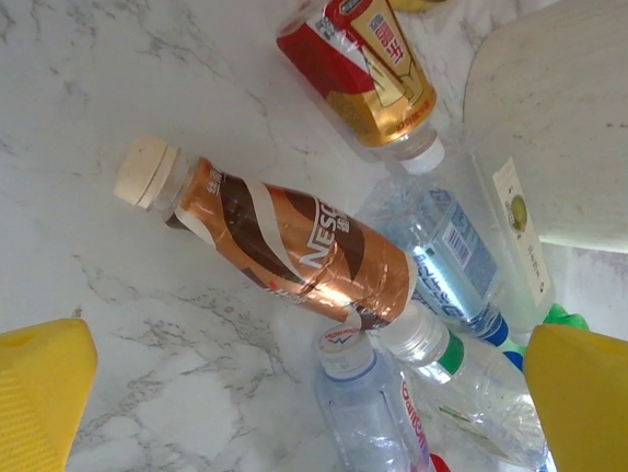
fingertip distance (the blue label at (x=449, y=256)) (inches) = 7.8
side shift to align with the brown-labelled bottle at (x=285, y=240) (inches; count left as positive) = 0.5
the brown-labelled bottle at (x=285, y=240) along-axis offset from the gripper tips (inches) = 4.1
